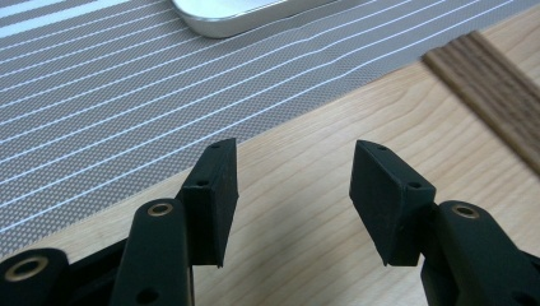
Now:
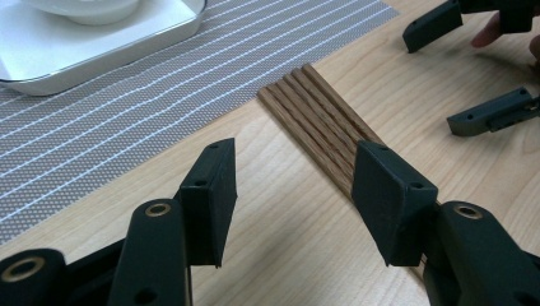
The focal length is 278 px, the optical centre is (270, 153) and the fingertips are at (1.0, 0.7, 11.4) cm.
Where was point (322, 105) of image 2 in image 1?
[498, 73]
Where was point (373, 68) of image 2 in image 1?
out of view
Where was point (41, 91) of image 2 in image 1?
[217, 33]
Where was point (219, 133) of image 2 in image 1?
[385, 90]
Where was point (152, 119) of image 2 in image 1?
[314, 71]
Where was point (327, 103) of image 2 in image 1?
[503, 72]
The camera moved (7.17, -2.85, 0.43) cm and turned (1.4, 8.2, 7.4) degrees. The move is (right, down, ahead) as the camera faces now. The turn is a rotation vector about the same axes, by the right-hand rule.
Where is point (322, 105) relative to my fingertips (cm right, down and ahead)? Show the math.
Match in image 1: (498, 73)
Lens distortion: small
Corrected for the turn = (498, 73) rotated by (-1.4, -8.2, -7.4) degrees = (427, 64)
Shift in x = 427 - 322 = 105 px
Pixels from centre = 427 - 270 = 157 px
Depth = (focal length × move right - pixels from centre × move ahead) / shift = (278 × 7.17 - 157 × 0.43) / 105 = (1993.26 - 67.51) / 105 = 1925.75 / 105 = 18.3 cm
Right of the camera = (x - centre x) × depth / focal length = (322 - 270) × 18.3 / 278 = 3.4 cm
Down from the camera = (y - centre y) × depth / focal length = (105 - 153) × 18.3 / 278 = -3.2 cm
From the fingertips = (right, down, depth) - fingertips = (3.4, -3.2, 18.3) - (1.0, 0.7, 11.4) = (2.4, -3.9, 6.9) cm
Between the fingers? no
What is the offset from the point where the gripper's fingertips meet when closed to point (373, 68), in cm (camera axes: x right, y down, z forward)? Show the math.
Match in image 1: out of view, so can't triangulate
Depth ≈ 21.2 cm
Right of the camera ≈ 8.0 cm
Down from the camera ≈ -6.6 cm
From the fingertips = (right, down, depth) - fingertips = (8.0, -6.6, 21.2) - (1.0, 0.7, 11.4) = (7.0, -7.3, 9.8) cm
Between the fingers? no
